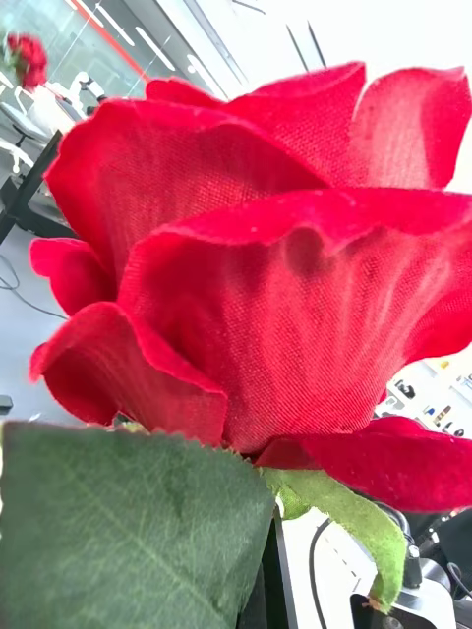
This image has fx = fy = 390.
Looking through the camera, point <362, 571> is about 74.8 centimetres away.
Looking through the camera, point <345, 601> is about 74.6 centimetres away.
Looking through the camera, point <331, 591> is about 75.6 centimetres away.
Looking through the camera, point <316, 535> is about 78.5 centimetres away.
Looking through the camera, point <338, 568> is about 76.5 centimetres away.
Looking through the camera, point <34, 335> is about 207.9 centimetres away.
